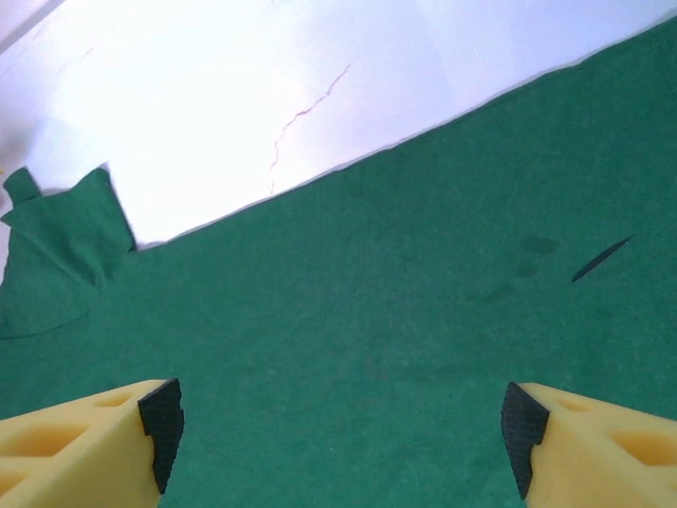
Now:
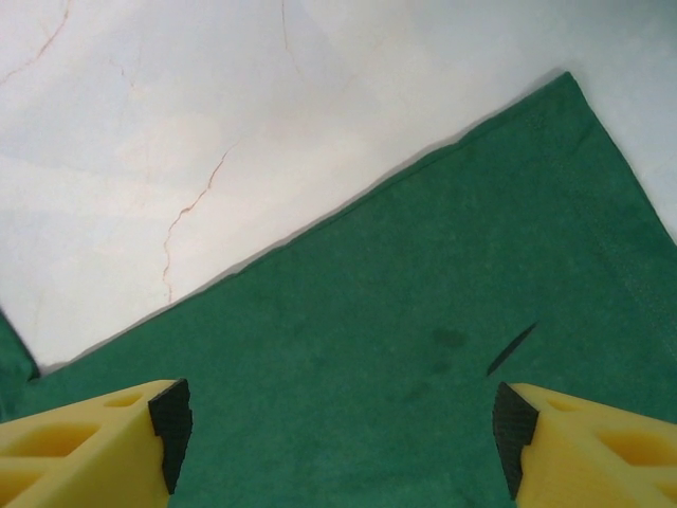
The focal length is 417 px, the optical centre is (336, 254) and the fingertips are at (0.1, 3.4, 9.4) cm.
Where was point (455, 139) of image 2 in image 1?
[576, 62]
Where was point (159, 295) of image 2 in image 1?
[262, 188]
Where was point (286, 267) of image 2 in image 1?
[390, 168]
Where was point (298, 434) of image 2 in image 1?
[373, 323]
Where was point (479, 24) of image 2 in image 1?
out of view
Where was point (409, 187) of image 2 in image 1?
[524, 103]
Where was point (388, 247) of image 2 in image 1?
[493, 156]
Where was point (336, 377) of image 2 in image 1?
[421, 272]
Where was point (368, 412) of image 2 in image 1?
[446, 308]
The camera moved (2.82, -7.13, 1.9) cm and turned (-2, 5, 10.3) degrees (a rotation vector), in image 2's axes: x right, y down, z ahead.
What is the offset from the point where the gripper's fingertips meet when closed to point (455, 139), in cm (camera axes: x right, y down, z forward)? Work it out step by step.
In image 1: (576, 62)
Lens distortion: small
Corrected for the turn = (576, 62) rotated by (2, -5, -10.3) degrees = (496, 17)
Parallax in y = 17 - 139 = -122 px
Pixels from centre = 17 - 254 = -237 px
Depth = (focal length * move down - pixels from centre * move ahead) / parallax = (417 * (-7.13) - (-237) * 1.9) / (-122) = (-2973.21 - (-450.3)) / (-122) = -2522.91 / (-122) = 20.7 cm
Right of the camera = (x - centre x) * depth / focal length = (455 - 336) * 20.7 / 417 = 5.9 cm
Down from the camera = (y - centre y) * depth / focal length = (139 - 254) * 20.7 / 417 = -5.7 cm
From the fingertips = (right, down, depth) - fingertips = (5.9, -5.7, 20.7) - (0.1, 3.4, 9.4) = (5.8, -9.1, 11.3) cm
If I closed now, would that point be between the fingertips? no
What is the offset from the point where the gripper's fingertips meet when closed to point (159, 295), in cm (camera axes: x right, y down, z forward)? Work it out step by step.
In image 1: (262, 188)
Lens distortion: small
Corrected for the turn = (262, 188) rotated by (2, -5, -10.3) degrees = (211, 190)
Parallax in y = 190 - 295 = -105 px
Pixels from centre = 190 - 254 = -64 px
Depth = (focal length * move down - pixels from centre * move ahead) / parallax = (417 * (-7.13) - (-64) * 1.9) / (-105) = (-2973.21 - (-121.6)) / (-105) = -2851.61 / (-105) = 27.2 cm
Right of the camera = (x - centre x) * depth / focal length = (159 - 336) * 27.2 / 417 = -11.5 cm
Down from the camera = (y - centre y) * depth / focal length = (295 - 254) * 27.2 / 417 = 2.7 cm
From the fingertips = (right, down, depth) - fingertips = (-11.5, 2.7, 27.2) - (0.1, 3.4, 9.4) = (-11.6, -0.7, 17.8) cm
If I closed now, would that point be between the fingertips? no
